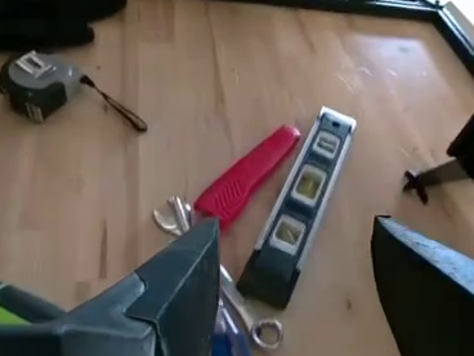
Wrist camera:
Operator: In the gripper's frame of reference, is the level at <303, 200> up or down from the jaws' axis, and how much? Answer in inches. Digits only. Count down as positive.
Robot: 3.9
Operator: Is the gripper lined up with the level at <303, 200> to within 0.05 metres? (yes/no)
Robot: No
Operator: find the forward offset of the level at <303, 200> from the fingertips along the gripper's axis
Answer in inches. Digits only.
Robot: 9.0
